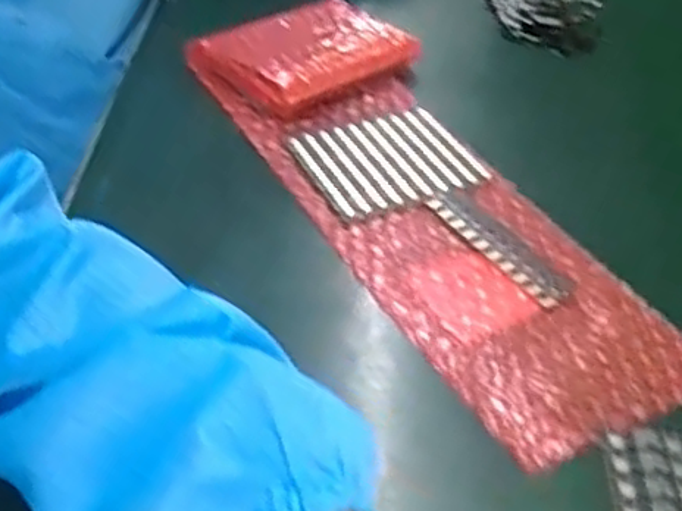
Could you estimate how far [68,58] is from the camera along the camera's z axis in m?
0.77

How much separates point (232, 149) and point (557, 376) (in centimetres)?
23.9

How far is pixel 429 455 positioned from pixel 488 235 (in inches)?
5.04

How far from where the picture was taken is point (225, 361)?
258 millimetres

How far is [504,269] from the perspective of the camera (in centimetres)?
44.9

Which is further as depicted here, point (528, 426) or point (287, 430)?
point (528, 426)

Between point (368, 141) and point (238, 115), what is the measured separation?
0.280ft

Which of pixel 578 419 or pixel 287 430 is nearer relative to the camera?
pixel 287 430

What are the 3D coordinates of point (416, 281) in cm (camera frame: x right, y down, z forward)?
(3.8, 1.3, 44.2)

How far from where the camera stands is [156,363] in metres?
0.26

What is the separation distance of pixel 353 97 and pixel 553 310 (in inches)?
8.52

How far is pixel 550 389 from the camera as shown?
1.284ft

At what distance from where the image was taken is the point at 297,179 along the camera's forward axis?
497 mm

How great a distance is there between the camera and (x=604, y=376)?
15.67 inches

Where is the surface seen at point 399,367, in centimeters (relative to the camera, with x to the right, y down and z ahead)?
(2.8, 5.5, 42.6)

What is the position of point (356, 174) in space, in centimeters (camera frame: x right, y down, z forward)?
(0.9, -4.8, 50.7)

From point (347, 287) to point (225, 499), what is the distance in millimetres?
212

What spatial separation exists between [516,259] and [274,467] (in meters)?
0.24

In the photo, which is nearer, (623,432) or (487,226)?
(623,432)

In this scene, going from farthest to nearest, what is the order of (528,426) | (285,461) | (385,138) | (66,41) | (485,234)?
(66,41)
(385,138)
(485,234)
(528,426)
(285,461)

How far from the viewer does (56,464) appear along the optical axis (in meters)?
0.27

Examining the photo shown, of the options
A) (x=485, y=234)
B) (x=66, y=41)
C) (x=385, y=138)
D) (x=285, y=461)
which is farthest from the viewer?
(x=66, y=41)

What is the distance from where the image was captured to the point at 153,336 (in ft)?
0.90
